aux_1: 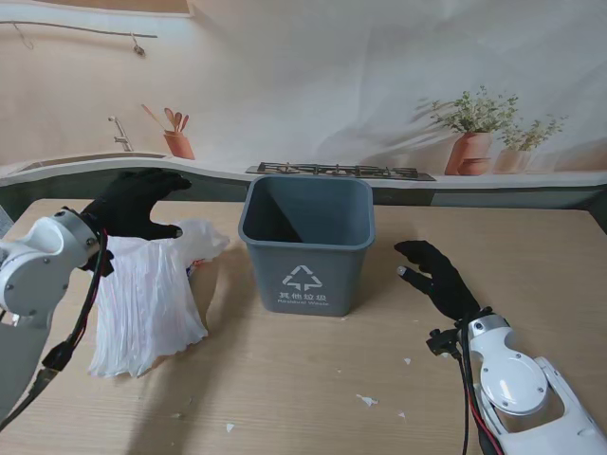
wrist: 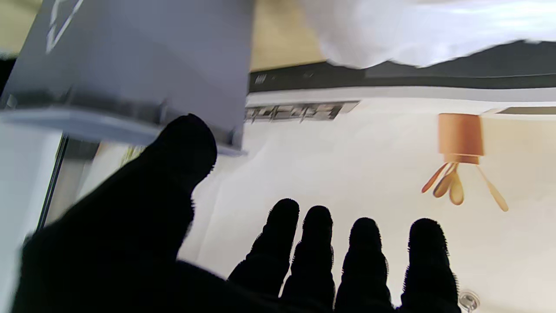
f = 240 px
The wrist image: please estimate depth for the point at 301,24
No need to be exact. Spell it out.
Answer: thirty-nine centimetres
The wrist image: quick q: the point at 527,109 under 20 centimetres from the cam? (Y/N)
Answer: N
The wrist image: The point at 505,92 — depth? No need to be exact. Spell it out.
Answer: forty-one centimetres
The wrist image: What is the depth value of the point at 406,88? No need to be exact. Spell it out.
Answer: forty-five centimetres
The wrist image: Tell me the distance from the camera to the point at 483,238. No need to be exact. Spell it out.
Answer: thirty-six centimetres
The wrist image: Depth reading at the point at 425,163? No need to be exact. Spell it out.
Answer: forty-two centimetres
